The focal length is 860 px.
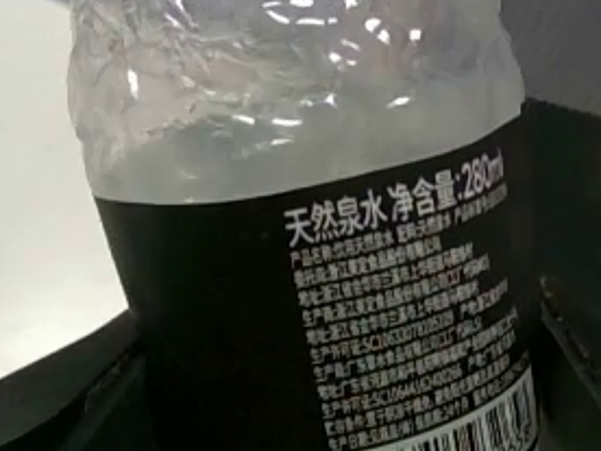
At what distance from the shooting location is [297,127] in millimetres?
93

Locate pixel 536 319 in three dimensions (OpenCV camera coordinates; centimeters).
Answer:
(3.3, 1.3, 11.6)

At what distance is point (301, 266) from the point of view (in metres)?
0.095

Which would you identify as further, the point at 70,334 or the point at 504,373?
the point at 70,334

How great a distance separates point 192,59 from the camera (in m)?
0.097

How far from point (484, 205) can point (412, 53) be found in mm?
20

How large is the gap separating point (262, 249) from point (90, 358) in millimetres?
26

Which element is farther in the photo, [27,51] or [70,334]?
[27,51]

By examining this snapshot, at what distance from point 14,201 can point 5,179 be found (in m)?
0.015

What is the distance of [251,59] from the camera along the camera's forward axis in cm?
9.5

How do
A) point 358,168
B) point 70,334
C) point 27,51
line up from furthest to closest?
point 27,51 > point 70,334 > point 358,168

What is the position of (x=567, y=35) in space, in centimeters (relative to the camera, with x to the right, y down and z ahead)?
(10.1, -7.1, 31.0)

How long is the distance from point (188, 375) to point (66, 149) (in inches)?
17.92

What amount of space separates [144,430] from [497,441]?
44 millimetres

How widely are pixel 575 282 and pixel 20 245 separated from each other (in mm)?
313

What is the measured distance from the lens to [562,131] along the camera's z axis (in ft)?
1.174

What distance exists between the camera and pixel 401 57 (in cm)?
9.6

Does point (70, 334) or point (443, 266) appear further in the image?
point (70, 334)

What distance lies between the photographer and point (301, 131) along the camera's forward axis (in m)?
0.093

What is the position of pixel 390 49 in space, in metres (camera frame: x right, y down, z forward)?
(0.010, -0.020, 0.096)

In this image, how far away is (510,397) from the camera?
108 millimetres

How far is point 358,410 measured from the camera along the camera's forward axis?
10.0 cm

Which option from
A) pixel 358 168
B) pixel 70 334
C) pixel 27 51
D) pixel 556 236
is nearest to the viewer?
pixel 358 168
